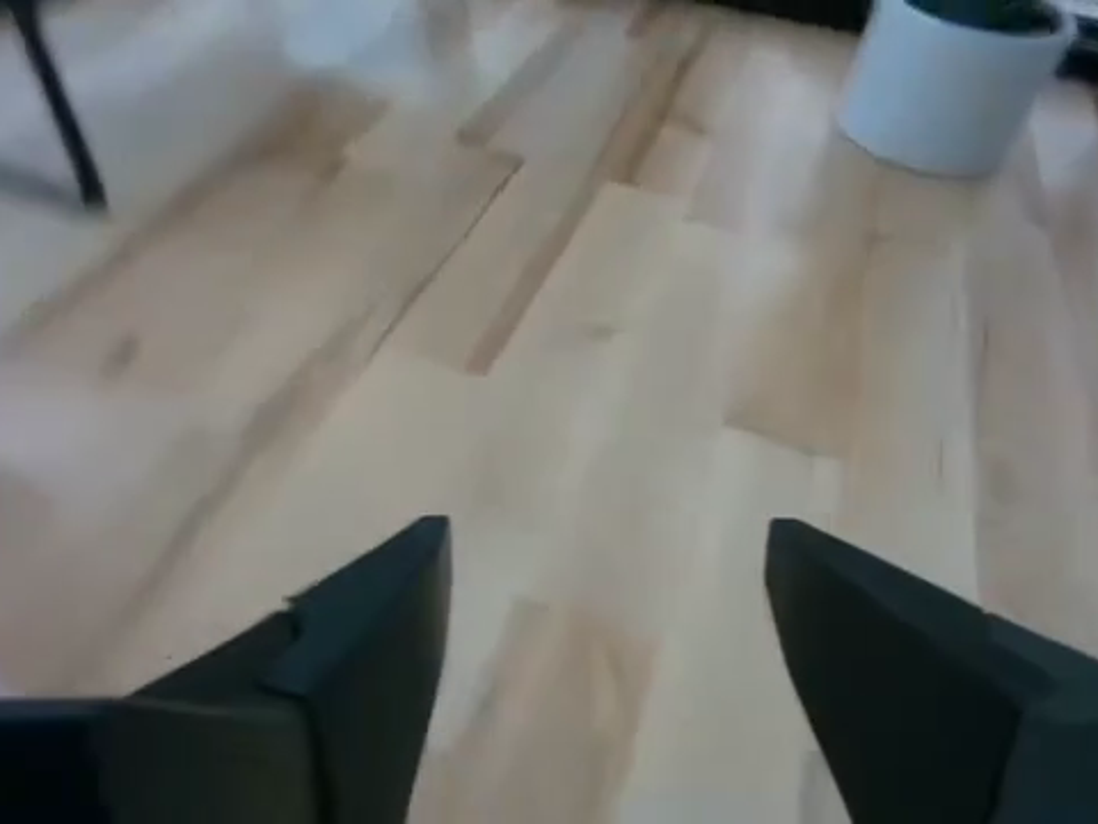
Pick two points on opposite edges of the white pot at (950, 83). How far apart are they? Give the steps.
True size ≈ 9.4 cm
Edges: (849, 83), (1034, 94)
Size in pixels = √((1034 − 849)² + (94 − 83)²) = 185 px
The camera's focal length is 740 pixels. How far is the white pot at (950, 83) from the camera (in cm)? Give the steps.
Distance from the camera = focal length × true size ÷ size in pixels = 740 × 9.4 ÷ 185 = 37.6 cm
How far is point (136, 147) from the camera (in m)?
0.371
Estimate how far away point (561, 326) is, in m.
0.307
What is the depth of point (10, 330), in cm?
27.9
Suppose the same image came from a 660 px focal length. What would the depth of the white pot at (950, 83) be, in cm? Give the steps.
Distance from the camera = focal length × true size ÷ size in pixels = 660 × 9.4 ÷ 185 = 33.5 cm
